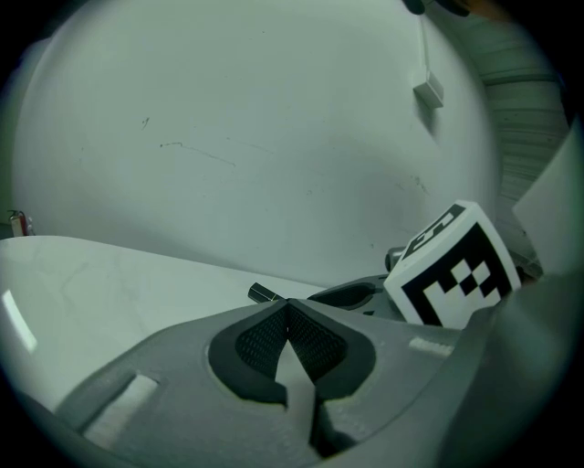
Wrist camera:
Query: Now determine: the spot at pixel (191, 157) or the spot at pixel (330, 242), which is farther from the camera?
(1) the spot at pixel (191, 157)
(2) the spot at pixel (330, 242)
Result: (2)
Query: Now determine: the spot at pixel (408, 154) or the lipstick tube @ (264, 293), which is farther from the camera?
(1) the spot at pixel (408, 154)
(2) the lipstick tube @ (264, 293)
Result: (1)
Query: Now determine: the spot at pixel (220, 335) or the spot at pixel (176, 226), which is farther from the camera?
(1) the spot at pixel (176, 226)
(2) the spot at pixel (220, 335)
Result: (1)
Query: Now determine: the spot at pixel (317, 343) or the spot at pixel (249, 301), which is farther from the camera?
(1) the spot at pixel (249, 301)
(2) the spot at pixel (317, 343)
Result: (1)
